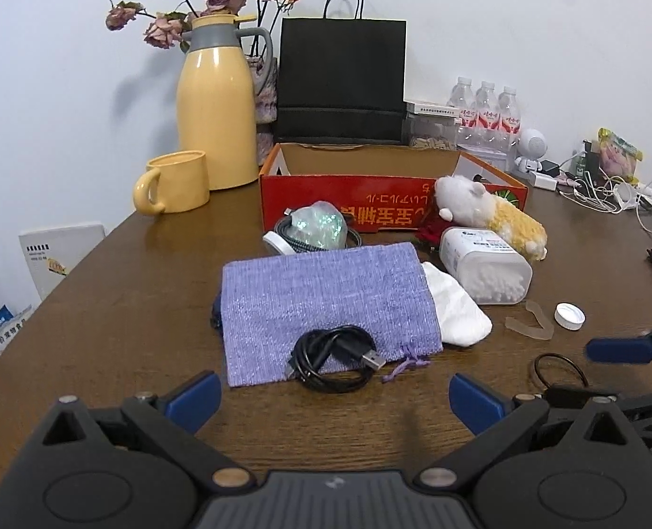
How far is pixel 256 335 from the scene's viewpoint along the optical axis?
0.22 metres

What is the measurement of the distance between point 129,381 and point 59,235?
100.5cm

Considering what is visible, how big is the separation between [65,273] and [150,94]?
0.66 m

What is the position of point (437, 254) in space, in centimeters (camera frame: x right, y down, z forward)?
(12.0, -1.2, 36.5)

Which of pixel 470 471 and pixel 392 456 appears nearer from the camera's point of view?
pixel 470 471

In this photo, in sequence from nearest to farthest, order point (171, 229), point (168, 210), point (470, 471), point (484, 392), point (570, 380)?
point (470, 471) < point (484, 392) < point (570, 380) < point (171, 229) < point (168, 210)

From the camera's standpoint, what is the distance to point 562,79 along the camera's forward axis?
2.239 ft

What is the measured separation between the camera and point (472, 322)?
23.6 cm

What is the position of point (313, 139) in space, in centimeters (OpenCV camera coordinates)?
(-2.7, -25.9, 69.4)

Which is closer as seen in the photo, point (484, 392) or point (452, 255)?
point (484, 392)

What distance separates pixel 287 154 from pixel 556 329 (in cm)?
47.8

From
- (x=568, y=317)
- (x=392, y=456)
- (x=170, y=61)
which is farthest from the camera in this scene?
(x=170, y=61)

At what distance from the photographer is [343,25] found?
0.58 meters

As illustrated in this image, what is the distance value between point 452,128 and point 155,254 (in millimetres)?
607

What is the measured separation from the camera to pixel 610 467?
45 mm

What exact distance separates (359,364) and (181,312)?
155 millimetres

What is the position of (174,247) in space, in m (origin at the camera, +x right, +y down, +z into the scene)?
(-0.177, -0.023, 0.386)

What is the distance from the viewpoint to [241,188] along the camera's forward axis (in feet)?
1.89

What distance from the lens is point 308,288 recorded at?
0.775ft

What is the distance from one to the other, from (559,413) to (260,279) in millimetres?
203

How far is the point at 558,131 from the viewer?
2.473ft

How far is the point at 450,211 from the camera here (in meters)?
0.34

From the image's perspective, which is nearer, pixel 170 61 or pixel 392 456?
pixel 392 456
